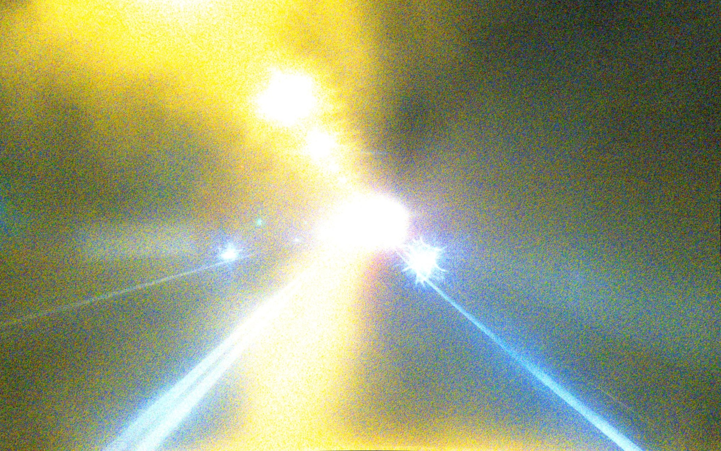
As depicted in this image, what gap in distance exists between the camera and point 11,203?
16280 mm

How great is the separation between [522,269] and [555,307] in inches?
121

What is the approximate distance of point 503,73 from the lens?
1299 centimetres

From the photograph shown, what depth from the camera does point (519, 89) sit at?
12.4 meters

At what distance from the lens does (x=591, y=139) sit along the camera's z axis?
947 centimetres

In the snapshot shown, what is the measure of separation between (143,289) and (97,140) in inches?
343

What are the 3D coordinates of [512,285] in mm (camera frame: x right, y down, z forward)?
(3348, 1375, 13853)

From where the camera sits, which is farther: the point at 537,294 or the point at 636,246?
the point at 537,294

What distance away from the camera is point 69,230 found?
62.7ft

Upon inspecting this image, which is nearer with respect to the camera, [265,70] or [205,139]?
[265,70]

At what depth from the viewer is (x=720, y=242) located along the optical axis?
6067mm

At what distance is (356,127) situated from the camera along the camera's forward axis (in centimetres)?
2384

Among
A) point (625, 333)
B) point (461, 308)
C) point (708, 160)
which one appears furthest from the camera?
point (461, 308)

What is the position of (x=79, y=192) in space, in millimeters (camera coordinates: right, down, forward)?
(-9447, -923, 19974)

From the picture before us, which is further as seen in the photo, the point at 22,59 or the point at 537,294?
the point at 22,59

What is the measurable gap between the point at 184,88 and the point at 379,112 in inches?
264

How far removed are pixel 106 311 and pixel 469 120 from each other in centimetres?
1123

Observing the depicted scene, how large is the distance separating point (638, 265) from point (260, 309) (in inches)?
236

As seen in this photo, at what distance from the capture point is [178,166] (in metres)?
24.7

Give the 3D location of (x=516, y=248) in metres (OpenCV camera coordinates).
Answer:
(3.44, 0.58, 13.87)

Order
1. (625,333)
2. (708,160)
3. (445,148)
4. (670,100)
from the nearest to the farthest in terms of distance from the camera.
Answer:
(708,160) < (670,100) < (625,333) < (445,148)

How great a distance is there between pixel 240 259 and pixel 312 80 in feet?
36.9

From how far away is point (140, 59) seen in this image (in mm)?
13352
